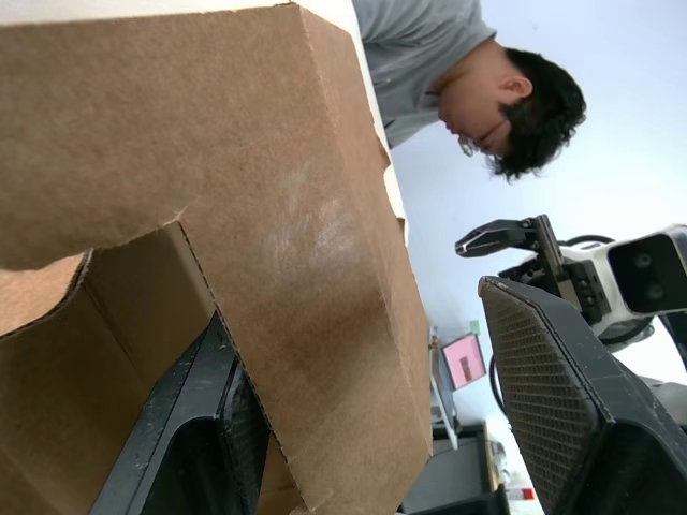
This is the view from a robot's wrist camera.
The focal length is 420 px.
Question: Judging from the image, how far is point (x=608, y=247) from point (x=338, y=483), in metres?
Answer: 0.236

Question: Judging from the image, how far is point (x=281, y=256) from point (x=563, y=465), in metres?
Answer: 0.053

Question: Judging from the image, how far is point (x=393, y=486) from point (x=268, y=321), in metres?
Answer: 0.052

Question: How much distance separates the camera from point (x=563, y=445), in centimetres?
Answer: 6.3

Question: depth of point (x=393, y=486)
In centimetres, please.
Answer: 8.8

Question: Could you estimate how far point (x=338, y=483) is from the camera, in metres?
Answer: 0.074

